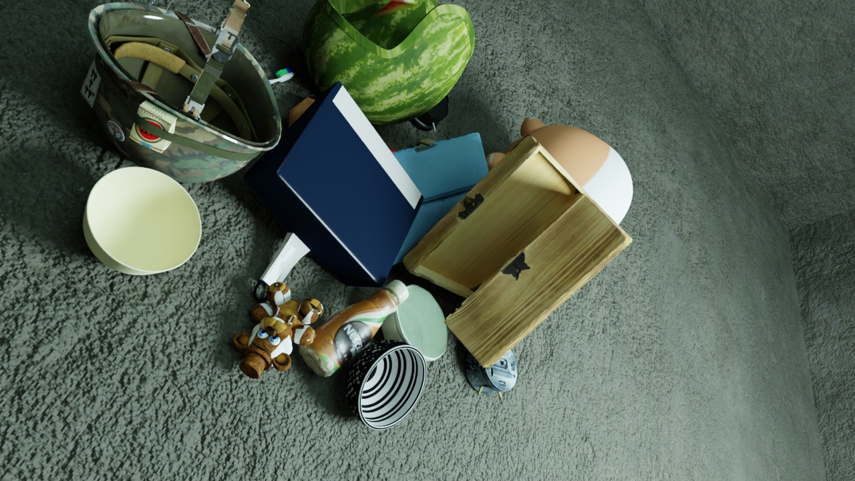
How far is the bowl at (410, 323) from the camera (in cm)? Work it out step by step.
Edge pixels: (384, 320), (445, 352)
Real size ≈ 10.3 cm
Size in the image = √((445 − 384)² + (352 − 320)²) = 69 px
Focal length ≈ 610 px
Depth = focal length × real size ÷ size in the image = 610 × 10.3 ÷ 69 = 91.1 cm
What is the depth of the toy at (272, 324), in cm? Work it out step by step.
Edge pixels: (309, 298), (255, 378)
Real size ≈ 11.9 cm
Size in the image = √((309 − 255)² + (378 − 298)²) = 97 px
Depth = focal length × real size ÷ size in the image = 610 × 11.9 ÷ 97 = 74.8 cm
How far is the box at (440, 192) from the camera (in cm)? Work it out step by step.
Edge pixels: (400, 149), (400, 262)
Real size ≈ 18.1 cm
Size in the image = 262 − 149 = 113 px
Depth = focal length × real size ÷ size in the image = 610 × 18.1 ÷ 113 = 97.7 cm
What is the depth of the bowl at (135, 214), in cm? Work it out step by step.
Edge pixels: (82, 221), (201, 221)
Real size ≈ 12.9 cm
Size in the image = 201 − 82 = 119 px
Depth = focal length × real size ÷ size in the image = 610 × 12.9 ÷ 119 = 66.1 cm
